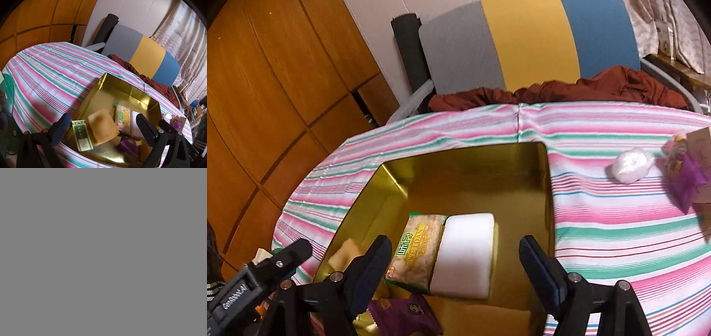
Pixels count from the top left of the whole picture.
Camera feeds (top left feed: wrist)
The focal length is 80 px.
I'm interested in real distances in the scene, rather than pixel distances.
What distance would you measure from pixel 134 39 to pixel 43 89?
101.9cm

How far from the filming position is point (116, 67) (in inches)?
18.30

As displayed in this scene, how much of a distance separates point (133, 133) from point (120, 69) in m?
0.37

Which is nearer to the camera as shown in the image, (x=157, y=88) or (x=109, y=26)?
(x=157, y=88)

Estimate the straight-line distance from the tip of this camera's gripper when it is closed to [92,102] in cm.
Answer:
12.3

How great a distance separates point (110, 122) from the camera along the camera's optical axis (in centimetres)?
16.8

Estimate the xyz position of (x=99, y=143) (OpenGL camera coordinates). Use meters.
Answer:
(-0.007, -0.111, -0.140)

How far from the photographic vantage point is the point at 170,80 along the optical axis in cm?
83.3

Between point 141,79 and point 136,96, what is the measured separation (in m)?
0.26

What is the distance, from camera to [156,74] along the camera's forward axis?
865mm

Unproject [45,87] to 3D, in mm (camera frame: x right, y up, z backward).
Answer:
(-200, 10, -226)

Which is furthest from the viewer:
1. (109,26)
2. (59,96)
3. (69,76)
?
(109,26)

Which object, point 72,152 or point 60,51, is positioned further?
point 60,51

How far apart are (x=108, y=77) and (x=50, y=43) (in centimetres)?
59.3

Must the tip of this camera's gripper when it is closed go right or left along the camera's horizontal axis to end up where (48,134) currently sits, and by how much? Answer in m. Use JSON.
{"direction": "left", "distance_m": 0.055}

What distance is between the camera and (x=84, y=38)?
117.6 cm

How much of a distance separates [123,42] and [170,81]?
34.06 inches

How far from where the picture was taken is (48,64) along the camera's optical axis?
307 mm

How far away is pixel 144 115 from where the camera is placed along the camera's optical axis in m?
0.28

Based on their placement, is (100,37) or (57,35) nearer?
(57,35)

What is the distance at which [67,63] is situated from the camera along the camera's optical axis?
1.159 feet

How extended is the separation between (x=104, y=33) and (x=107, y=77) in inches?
36.67

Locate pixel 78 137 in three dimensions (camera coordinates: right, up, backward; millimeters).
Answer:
(-51, -96, -137)

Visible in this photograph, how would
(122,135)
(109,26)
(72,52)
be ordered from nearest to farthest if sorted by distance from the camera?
(122,135) → (72,52) → (109,26)

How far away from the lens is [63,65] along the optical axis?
1.098ft

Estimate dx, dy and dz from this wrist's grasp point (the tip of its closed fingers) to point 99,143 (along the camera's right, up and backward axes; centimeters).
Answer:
(-0.8, -7.6, -0.9)

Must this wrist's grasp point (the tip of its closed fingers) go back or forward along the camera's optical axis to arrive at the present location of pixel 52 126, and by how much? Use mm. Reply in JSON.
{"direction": "back", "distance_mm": 62}
